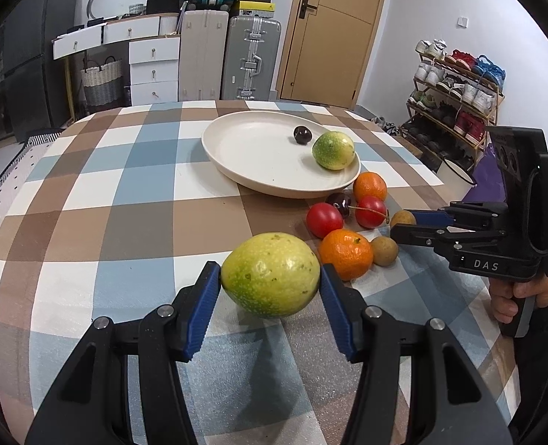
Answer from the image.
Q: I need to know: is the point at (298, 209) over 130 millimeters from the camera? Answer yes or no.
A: yes
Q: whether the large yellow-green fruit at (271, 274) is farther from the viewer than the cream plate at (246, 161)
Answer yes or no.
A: no
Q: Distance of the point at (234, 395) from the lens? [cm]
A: 11.7
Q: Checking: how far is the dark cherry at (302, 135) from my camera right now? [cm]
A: 34.6
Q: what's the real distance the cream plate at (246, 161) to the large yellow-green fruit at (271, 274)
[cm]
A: 22.0
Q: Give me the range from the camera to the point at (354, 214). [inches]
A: 10.4
